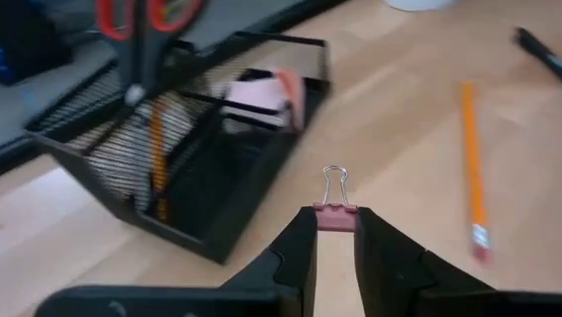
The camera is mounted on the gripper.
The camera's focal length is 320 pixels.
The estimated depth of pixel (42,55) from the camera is 2308 mm.
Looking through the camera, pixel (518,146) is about 247 mm away.
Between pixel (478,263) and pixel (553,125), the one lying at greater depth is pixel (553,125).
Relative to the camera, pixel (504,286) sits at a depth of 181 mm.
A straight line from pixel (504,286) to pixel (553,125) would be 160 mm long.
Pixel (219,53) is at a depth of 358 mm.
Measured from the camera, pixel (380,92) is 317 mm away.
